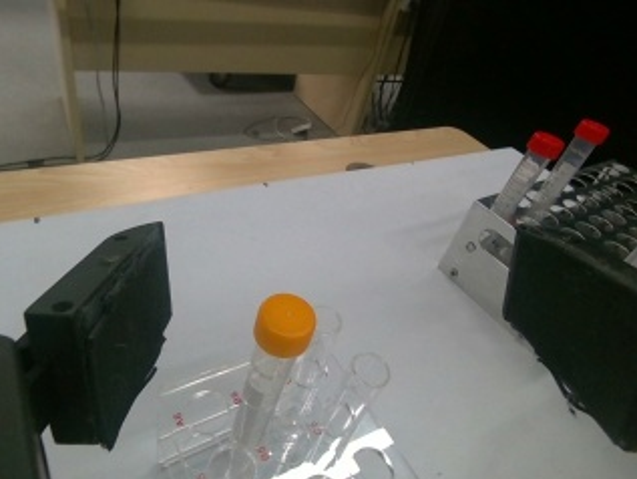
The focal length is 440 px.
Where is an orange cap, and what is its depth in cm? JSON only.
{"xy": [286, 323], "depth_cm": 14.8}
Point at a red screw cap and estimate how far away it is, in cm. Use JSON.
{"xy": [545, 145], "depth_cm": 29.9}
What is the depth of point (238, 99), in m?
2.231
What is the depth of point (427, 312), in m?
0.338
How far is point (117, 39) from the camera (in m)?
1.271
